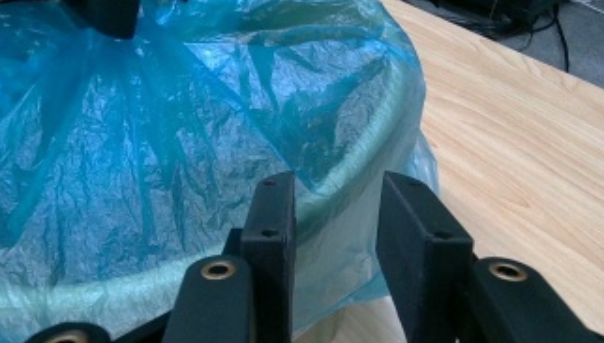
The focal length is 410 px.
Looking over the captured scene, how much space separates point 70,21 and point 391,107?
158 millimetres

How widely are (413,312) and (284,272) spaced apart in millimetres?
27

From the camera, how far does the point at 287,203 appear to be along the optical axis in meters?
0.085

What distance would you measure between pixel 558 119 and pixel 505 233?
0.159 meters

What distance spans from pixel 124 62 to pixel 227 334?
0.166 metres

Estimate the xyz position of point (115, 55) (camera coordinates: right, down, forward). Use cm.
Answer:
(-8.6, -5.4, 18.9)

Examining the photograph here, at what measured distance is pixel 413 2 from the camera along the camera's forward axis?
65.83 inches

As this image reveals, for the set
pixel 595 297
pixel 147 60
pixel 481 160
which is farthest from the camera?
pixel 481 160

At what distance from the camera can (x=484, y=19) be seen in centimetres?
162.6

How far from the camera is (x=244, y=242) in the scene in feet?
0.240

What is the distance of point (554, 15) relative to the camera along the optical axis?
166.3 cm

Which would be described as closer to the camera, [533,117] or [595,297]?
[595,297]

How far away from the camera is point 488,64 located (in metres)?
0.480

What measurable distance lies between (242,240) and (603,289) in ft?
1.043

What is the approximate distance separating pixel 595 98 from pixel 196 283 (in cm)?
48.7

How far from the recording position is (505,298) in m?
0.062

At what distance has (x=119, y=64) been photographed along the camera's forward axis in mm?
186

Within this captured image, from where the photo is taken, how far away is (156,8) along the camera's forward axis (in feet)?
0.675

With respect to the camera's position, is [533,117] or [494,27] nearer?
[533,117]

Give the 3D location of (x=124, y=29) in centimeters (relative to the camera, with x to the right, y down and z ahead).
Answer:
(-6.6, -5.3, 15.3)

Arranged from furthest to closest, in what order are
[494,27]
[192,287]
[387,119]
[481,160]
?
[494,27] → [481,160] → [387,119] → [192,287]

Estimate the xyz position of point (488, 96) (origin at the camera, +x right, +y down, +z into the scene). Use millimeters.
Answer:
(200, -80, 441)

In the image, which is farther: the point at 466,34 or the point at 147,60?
the point at 466,34
